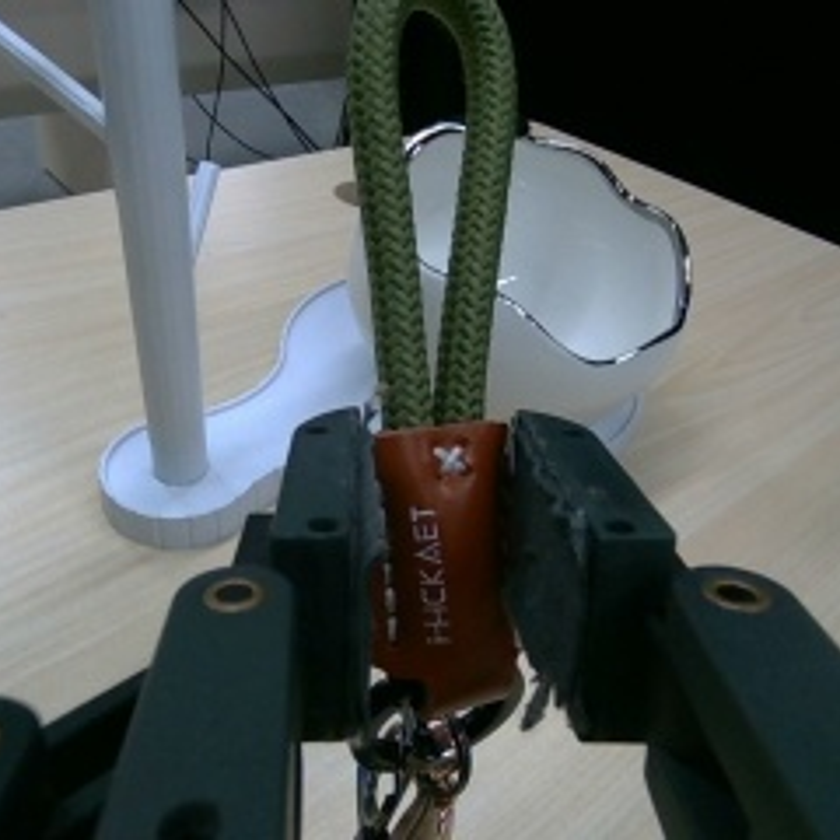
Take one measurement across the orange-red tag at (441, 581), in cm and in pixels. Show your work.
Actual span ≈ 3.4 cm
Endpoints: (434, 427), (448, 710)
Span in pixels = √((448 - 434)² + (710 - 427)²) = 283 px
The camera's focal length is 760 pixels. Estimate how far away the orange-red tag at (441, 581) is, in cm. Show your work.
Depth = focal length · actual span / span in pixels = 760 · 3.4 / 283 = 9.1 cm
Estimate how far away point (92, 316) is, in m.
0.381
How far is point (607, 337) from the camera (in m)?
0.338
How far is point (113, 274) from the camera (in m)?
0.413
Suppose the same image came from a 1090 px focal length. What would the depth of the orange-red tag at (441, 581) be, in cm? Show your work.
Depth = focal length · actual span / span in pixels = 1090 · 3.4 / 283 = 13.1 cm
